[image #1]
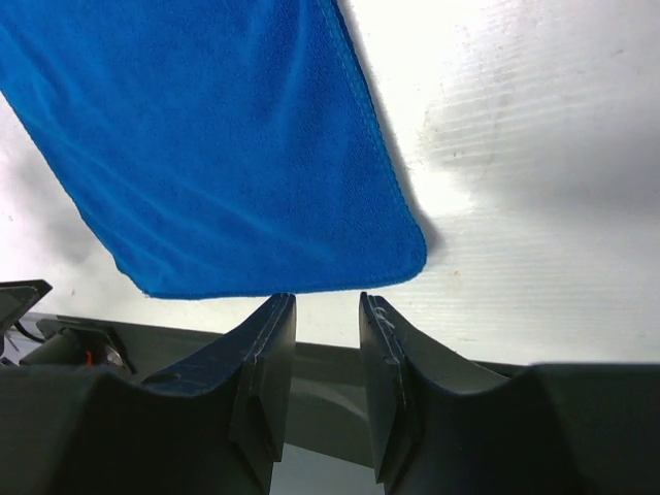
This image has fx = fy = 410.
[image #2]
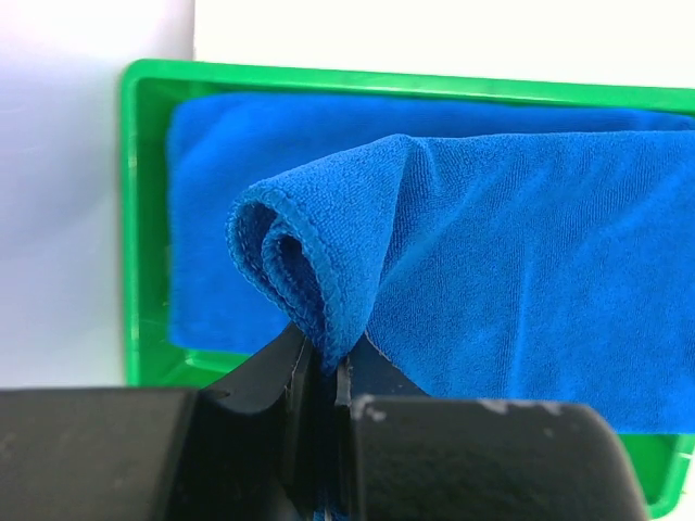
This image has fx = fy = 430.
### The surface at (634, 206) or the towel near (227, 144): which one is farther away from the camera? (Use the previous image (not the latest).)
towel near (227, 144)

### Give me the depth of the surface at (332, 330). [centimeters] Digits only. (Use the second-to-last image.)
27.6

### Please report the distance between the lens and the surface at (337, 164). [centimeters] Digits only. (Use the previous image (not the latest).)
20.0

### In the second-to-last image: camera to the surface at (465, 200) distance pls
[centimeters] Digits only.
18.3

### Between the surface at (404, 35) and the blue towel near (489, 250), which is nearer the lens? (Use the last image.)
blue towel near (489, 250)

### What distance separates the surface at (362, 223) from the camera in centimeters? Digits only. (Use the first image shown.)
21.1

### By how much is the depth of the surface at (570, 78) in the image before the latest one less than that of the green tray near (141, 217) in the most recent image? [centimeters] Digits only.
14.8

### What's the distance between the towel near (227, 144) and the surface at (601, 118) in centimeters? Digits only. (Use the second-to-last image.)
17.6

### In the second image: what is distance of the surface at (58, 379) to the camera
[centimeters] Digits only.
27.2

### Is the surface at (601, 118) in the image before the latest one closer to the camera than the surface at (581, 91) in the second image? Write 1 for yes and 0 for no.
1

